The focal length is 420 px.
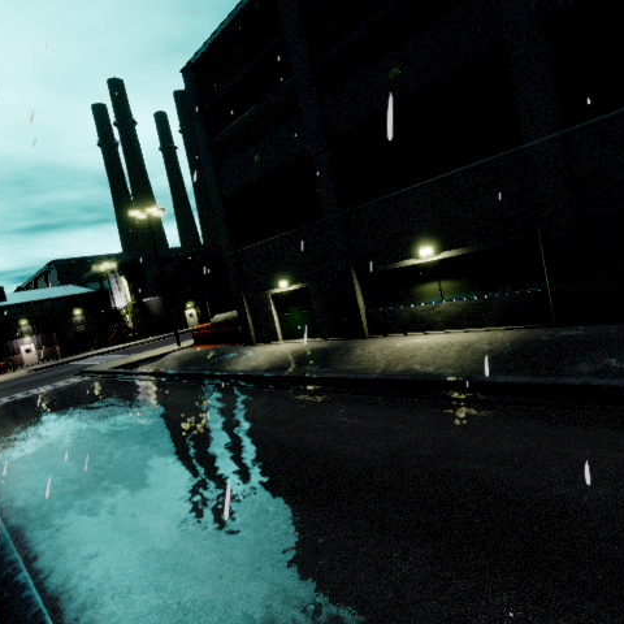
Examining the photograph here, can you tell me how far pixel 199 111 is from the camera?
71.9ft

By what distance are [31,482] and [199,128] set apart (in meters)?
18.9

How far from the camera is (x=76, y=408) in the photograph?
16.2 meters

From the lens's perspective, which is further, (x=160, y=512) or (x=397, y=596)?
(x=160, y=512)

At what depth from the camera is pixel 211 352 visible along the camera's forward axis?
79.6ft

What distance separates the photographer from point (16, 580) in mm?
5109

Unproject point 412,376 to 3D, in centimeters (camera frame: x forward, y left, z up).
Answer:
(920, -226, -144)

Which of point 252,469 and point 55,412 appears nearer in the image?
point 252,469

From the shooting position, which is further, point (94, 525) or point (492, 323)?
point (492, 323)

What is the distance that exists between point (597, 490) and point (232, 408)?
848 centimetres

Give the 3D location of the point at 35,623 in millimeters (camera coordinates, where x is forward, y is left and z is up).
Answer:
(4249, 2746, -3108)

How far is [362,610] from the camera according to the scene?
3.52m

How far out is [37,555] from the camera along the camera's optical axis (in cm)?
573

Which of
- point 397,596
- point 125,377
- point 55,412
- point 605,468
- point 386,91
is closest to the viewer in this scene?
point 397,596

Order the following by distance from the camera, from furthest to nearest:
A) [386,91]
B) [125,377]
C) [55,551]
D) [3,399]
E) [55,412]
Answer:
[3,399] → [125,377] → [55,412] → [386,91] → [55,551]

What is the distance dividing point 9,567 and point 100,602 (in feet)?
6.36

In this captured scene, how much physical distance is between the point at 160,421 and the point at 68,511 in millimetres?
4447

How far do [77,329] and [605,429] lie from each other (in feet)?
203

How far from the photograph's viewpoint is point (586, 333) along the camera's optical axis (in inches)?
400

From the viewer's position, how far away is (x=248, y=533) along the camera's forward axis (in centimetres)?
507

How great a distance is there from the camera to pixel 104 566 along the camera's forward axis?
510 centimetres

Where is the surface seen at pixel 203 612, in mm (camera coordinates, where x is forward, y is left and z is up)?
(3936, 1010, -2823)

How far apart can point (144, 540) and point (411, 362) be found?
8510 millimetres
